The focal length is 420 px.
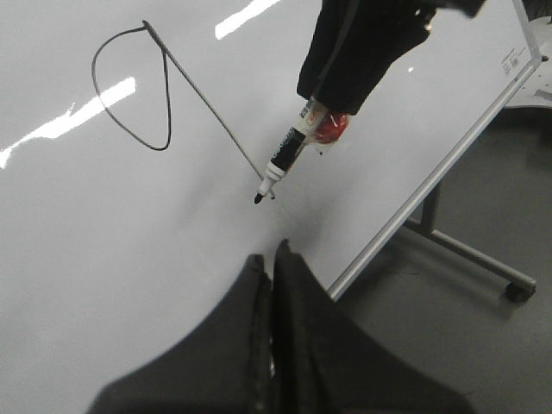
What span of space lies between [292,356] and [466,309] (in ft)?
4.372

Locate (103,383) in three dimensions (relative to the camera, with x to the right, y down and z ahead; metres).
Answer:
(-0.142, 0.160, 0.349)

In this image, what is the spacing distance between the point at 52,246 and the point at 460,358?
114.2 cm

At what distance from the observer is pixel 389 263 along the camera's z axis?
54.42 inches

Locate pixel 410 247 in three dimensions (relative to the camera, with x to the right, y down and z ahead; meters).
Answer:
(0.448, 0.197, 1.415)

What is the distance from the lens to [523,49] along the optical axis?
647 mm

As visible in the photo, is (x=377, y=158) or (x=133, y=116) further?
(x=377, y=158)

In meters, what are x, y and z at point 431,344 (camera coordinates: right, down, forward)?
(0.431, 0.436, 1.187)

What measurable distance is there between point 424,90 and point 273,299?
19.10 inches

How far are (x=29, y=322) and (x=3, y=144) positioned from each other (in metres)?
0.132

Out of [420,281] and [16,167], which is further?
[420,281]

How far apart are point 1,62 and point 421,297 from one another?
124.6 centimetres

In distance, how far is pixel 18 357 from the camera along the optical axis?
314 mm

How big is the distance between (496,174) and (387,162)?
1.275 m

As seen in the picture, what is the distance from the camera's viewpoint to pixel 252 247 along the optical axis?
1.363 ft

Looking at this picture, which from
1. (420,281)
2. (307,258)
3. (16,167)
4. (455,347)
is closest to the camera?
(16,167)

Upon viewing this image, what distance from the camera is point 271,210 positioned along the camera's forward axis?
0.426m

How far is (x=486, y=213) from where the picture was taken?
147.1 cm

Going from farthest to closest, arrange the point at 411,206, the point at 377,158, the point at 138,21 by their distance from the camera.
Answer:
the point at 411,206 → the point at 377,158 → the point at 138,21

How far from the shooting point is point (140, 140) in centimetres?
35.4

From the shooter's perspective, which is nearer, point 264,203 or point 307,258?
point 264,203

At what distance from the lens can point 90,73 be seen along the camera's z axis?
332 mm

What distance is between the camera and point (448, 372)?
1.130 meters
